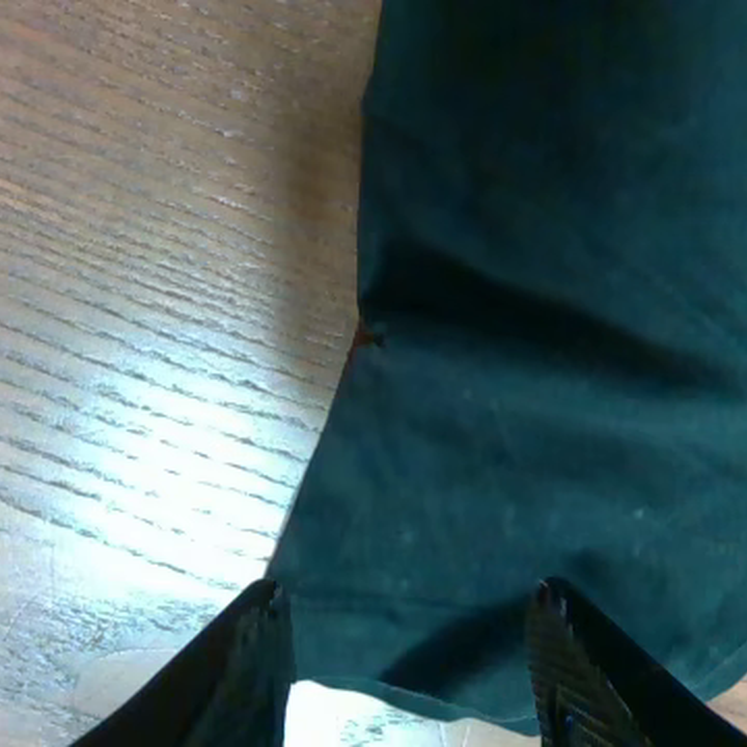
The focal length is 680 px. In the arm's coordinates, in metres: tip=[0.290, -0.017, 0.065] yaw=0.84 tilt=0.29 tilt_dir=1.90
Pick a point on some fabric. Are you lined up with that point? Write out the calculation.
Fabric: at (704, 401)
Spot straight below the gripper: (364, 447)
Gap right in the picture ≈ 0.089 m
Gap up in the picture ≈ 0.010 m
Picture right, in the arm's axes = (cos(yaw), sin(yaw)) = (cos(0.84), sin(0.84)) = (0.667, 0.745)
Picture up, in the arm's axes = (-sin(yaw), cos(yaw)) = (-0.745, 0.667)
Move = gap right × picture right + gap up × picture up = 0.089 × (0.667, 0.745) + 0.010 × (-0.745, 0.667) = (0.052, 0.073) m
Goal = tip + move = (0.290, -0.017) + (0.052, 0.073) = (0.342, 0.056) m
Length of the move = √(0.052² + 0.073²) = 0.090 m
Lined up (within 0.02 m)? 0.090 ≥ 0.02, so no
